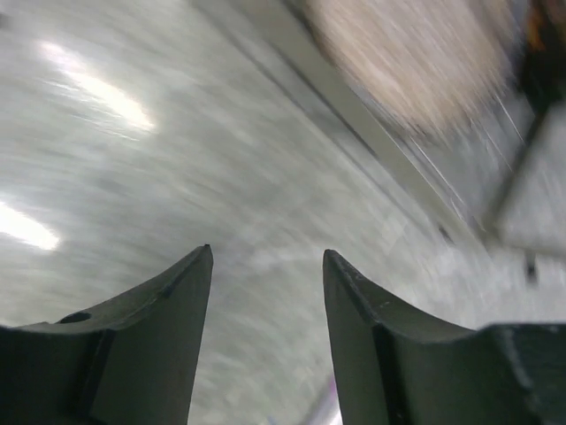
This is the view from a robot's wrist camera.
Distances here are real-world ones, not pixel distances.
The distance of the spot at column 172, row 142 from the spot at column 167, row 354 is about 204 mm.
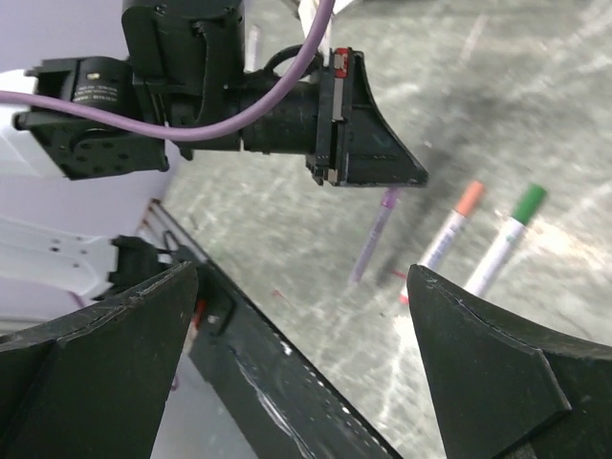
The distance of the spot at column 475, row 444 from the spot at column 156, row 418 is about 90 mm.
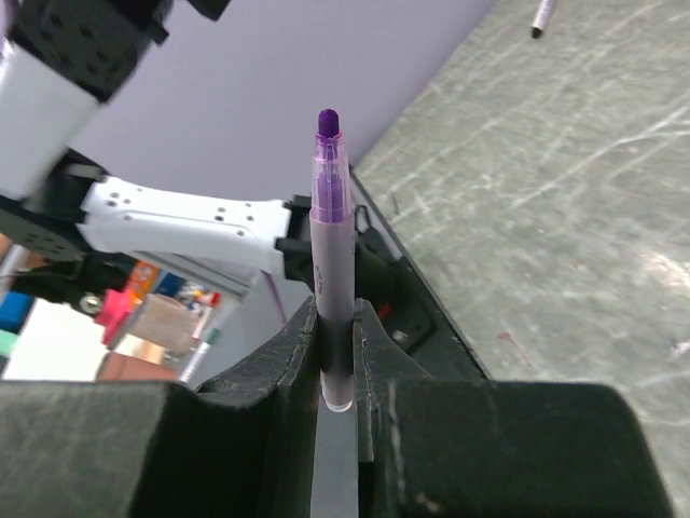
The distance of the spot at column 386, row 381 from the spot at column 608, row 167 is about 376 mm.
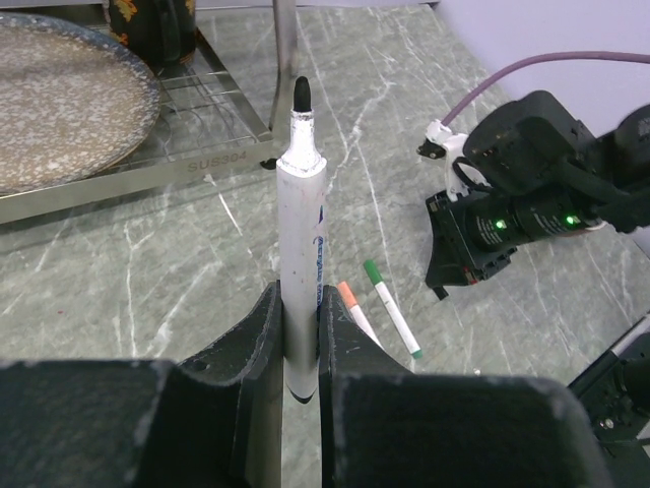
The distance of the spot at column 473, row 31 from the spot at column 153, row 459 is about 962 mm.
